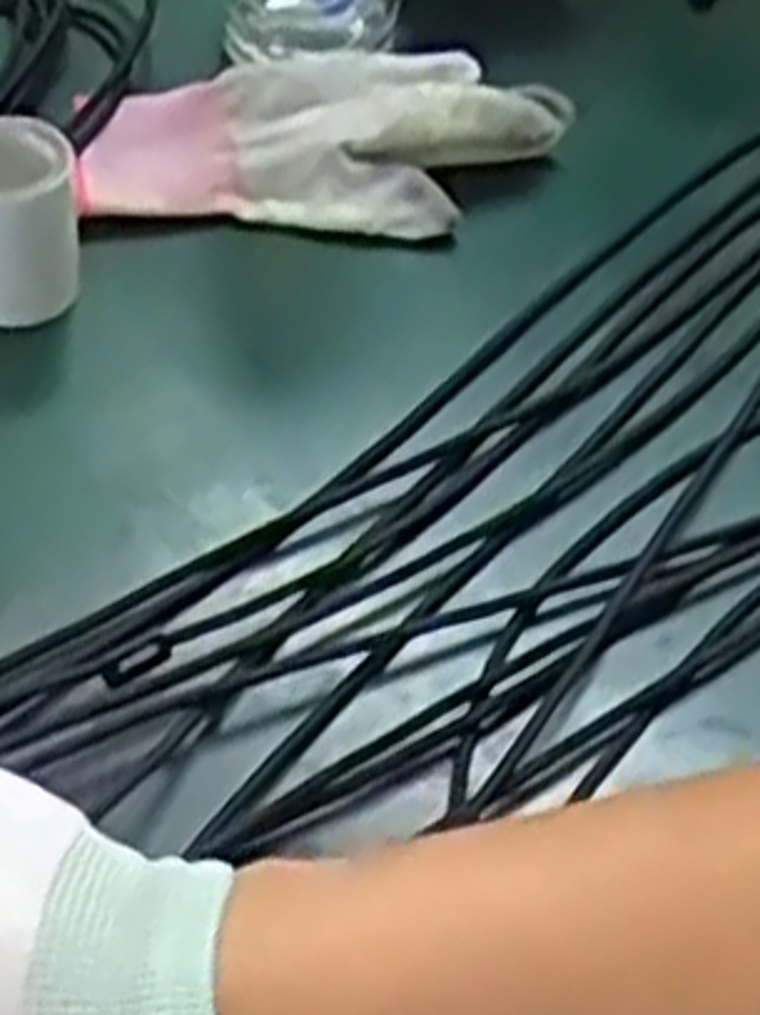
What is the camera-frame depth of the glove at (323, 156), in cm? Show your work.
Edges: (86, 147), (557, 144)
Actual size parallel to the image plane ≈ 16.7 cm
Size in the image = √((557 - 86)² + (147 - 144)²) = 471 px
Focal length ≈ 1650 px
Depth = focal length × actual size / size in the image = 1650 × 16.7 / 471 = 58.5 cm
